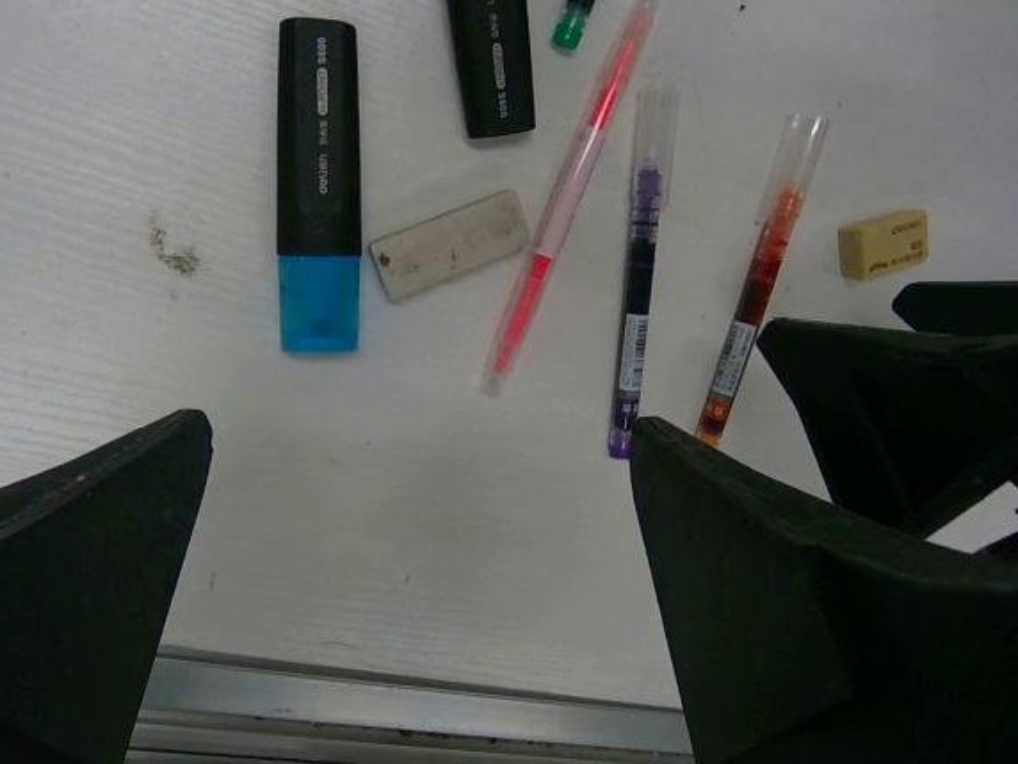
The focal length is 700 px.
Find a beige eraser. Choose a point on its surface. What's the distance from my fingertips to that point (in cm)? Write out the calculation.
Where the fingertips would meet: at (416, 426), depth ≈ 14.9 cm
Beige eraser: at (881, 246), depth ≈ 27.6 cm
Ahead = object depth - fingertip depth = 27.6 - 14.9 = 12.7 cm
Right of the fingertips ≈ 18.2 cm
Down from the fingertips ≈ -5.7 cm
Total distance = √(ahead² + right² + down²) = √(12.7² + 18.2² + (-5.7)²) = 22.9 cm
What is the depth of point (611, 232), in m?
0.260
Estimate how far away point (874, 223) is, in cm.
27.5
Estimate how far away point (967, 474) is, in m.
0.170
